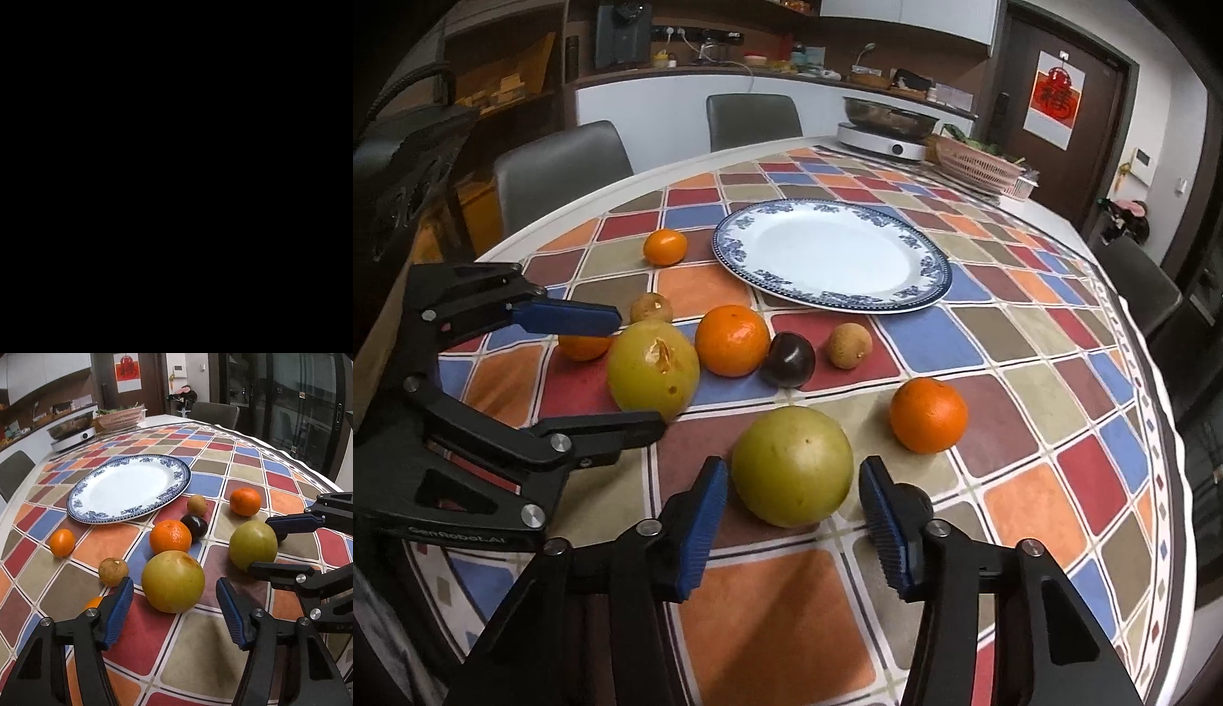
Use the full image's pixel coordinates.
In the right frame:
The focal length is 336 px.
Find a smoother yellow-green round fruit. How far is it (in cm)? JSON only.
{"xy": [792, 466], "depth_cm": 11.1}
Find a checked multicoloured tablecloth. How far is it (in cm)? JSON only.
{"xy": [783, 625], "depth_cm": 10.5}
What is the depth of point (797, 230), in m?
0.312
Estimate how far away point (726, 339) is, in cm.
16.4
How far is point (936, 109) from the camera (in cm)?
129.1
